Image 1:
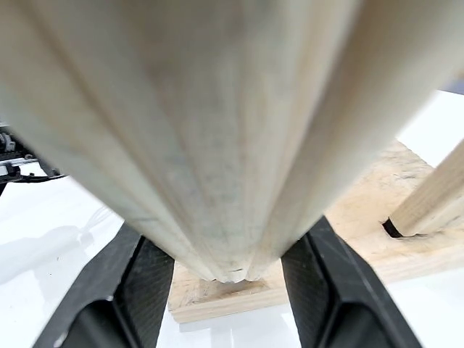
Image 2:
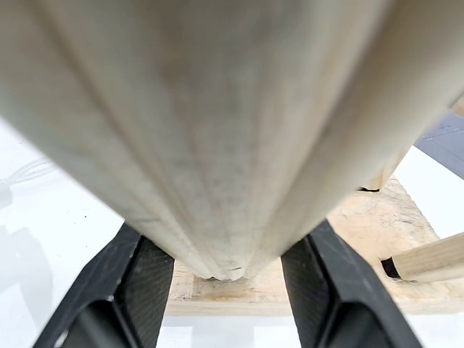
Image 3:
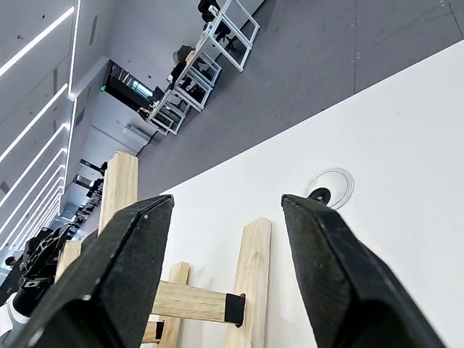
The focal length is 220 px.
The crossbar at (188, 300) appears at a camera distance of 22 centimetres.
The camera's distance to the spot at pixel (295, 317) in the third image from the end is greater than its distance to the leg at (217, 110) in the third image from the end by 4 centimetres.
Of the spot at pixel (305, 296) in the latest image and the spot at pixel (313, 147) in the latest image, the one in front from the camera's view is the spot at pixel (305, 296) in the latest image.
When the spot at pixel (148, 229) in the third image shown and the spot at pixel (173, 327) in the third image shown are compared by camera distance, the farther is the spot at pixel (173, 327) in the third image shown.
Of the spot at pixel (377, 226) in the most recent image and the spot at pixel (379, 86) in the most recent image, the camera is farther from the spot at pixel (379, 86) in the most recent image.
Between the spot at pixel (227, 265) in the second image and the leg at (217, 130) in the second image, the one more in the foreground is the leg at (217, 130) in the second image.
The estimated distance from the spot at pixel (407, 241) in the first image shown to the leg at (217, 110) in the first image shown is 18 centimetres.
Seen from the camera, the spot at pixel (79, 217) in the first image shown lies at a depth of 32 centimetres.
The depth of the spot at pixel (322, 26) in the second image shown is 3 centimetres.
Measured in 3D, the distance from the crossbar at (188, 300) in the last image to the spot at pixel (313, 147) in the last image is 26 centimetres.
